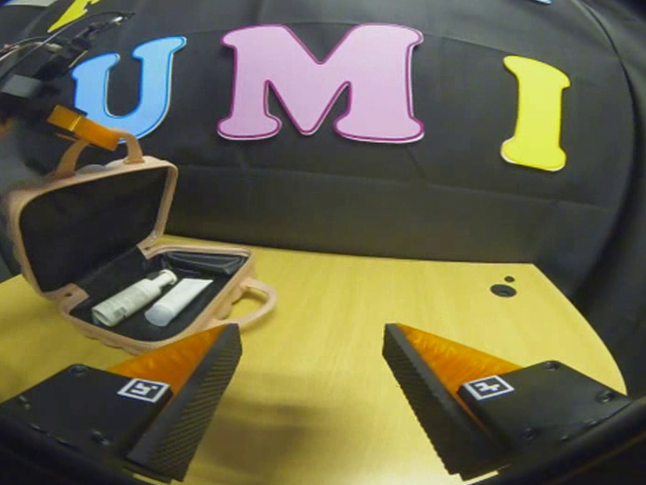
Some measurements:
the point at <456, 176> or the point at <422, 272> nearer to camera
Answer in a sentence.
In the depth comparison of the point at <456, 176> and the point at <422, 272>, the closer one is the point at <456, 176>.
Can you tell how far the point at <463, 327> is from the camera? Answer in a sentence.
The range from the camera to the point at <463, 327> is 40.1 cm.
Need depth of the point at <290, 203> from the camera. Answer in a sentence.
The point at <290, 203> lies at roughly 54.8 cm from the camera.
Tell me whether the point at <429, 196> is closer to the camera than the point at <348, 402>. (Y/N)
N.
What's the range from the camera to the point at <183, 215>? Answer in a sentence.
Relative to the camera, the point at <183, 215> sits at a depth of 58.4 cm.
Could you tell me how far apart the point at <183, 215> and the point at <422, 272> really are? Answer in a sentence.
The 3D distance between the point at <183, 215> and the point at <422, 272> comes to 54.6 cm.
